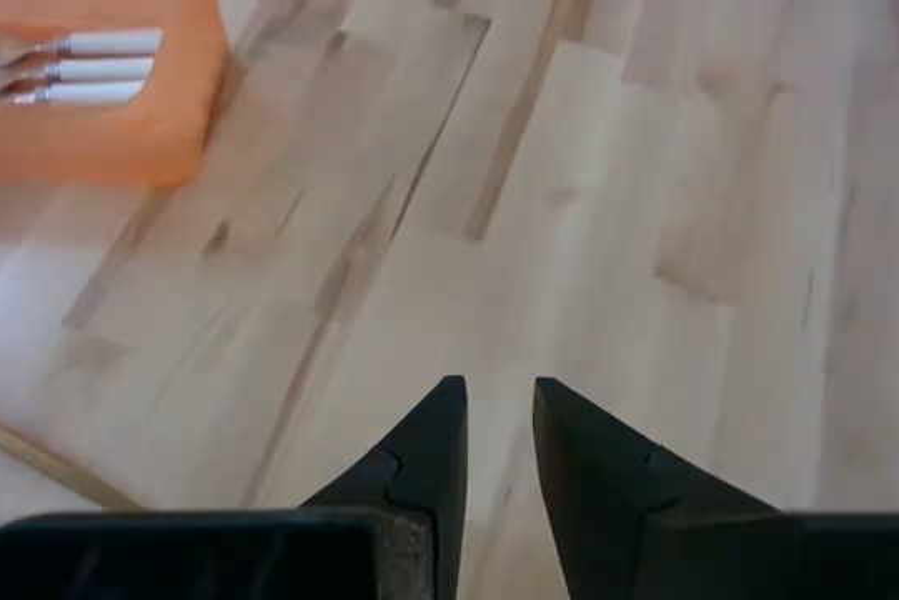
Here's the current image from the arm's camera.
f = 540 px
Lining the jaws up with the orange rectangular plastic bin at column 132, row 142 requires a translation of 16.4 centimeters to the left and 4.1 centimeters up.
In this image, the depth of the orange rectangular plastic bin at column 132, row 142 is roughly 25.6 centimeters.
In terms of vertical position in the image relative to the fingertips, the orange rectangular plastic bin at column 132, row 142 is further up.
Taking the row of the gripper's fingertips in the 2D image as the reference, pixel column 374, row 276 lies above it.
